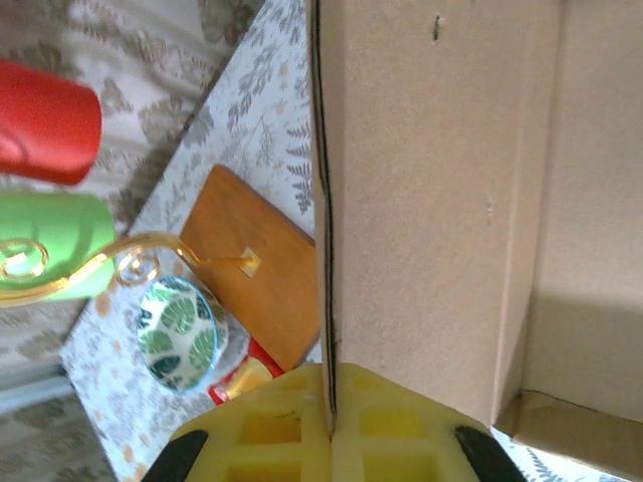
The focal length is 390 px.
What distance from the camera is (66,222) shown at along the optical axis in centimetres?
27.0

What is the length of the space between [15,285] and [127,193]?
11.68 inches

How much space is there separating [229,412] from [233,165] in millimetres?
407

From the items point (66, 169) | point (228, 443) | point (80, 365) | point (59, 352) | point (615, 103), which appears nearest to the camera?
point (228, 443)

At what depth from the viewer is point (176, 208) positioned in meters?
0.496

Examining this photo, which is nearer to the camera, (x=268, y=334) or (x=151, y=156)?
(x=268, y=334)

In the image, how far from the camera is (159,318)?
45.1 cm

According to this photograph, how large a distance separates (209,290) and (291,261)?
0.117 meters

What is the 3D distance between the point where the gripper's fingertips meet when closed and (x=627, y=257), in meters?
0.219

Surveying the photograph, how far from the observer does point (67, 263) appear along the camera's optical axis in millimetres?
263

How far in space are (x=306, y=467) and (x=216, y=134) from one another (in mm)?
456

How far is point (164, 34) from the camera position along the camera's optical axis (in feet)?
1.321

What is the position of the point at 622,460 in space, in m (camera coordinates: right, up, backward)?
(0.167, -0.123, -0.218)

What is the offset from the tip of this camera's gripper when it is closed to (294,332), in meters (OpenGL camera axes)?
(-0.031, -0.054, -0.287)

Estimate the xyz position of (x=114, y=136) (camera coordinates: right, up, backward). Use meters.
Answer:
(-0.243, 0.121, -0.447)

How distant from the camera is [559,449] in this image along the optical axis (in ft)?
0.766

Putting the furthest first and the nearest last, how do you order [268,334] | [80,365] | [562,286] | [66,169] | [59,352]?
[59,352] > [80,365] > [268,334] > [66,169] > [562,286]

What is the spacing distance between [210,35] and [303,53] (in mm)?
117

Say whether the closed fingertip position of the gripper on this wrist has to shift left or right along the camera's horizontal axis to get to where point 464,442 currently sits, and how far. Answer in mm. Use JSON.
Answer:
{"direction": "right", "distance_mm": 19}

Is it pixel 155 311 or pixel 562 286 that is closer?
pixel 562 286

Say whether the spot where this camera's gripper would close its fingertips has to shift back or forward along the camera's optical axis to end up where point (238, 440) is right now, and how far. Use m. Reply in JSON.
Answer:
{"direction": "back", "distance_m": 0.030}

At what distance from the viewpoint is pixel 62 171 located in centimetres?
28.9

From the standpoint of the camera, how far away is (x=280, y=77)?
0.416 metres

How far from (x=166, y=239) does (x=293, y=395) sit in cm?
25.7

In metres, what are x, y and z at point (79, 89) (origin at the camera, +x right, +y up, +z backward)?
(-0.187, 0.116, -0.295)

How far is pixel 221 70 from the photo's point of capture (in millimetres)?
475

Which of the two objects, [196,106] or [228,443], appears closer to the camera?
[228,443]
